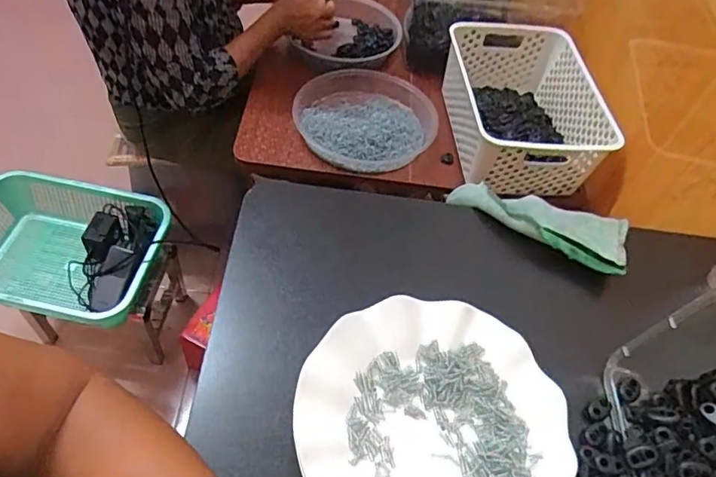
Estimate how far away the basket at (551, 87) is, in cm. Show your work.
Opposite edges: (449, 124), (619, 125)
Physical size ≈ 27.5 cm
Size in the image = sqrt((619 - 449)^2 + (125 - 124)^2) = 170 px
Focal length ≈ 520 px
Depth = focal length * physical size / size in the image = 520 * 27.5 / 170 = 84.1 cm
